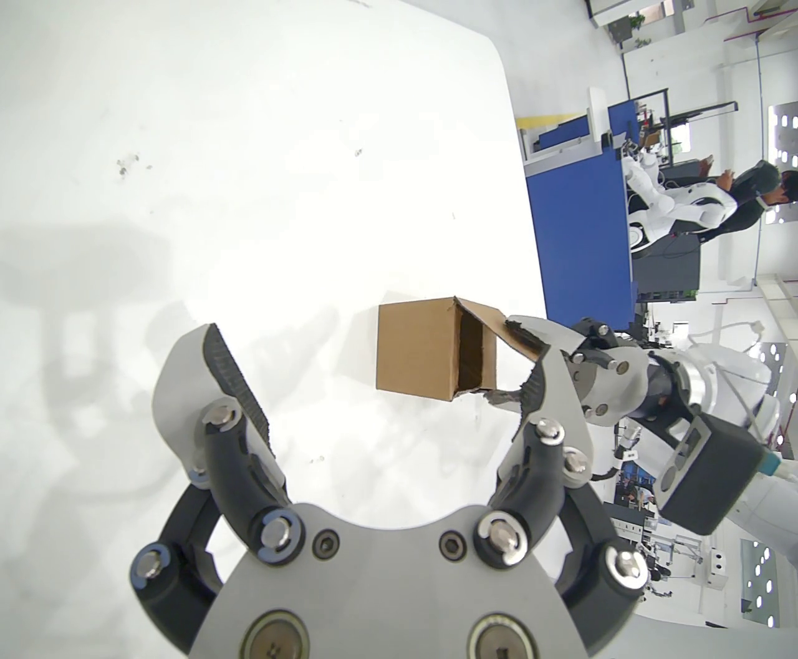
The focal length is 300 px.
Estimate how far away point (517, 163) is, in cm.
52.1
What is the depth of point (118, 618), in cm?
14.0
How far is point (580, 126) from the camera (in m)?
2.463
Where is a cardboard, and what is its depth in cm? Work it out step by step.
Position in the image: (436, 349)
Edge pixels: (377, 349), (533, 349)
Size in the image = 533 - 377 = 156 px
Physical size ≈ 13.0 cm
Distance = focal length × physical size / size in the image = 300 × 13.0 / 156 = 25.0 cm
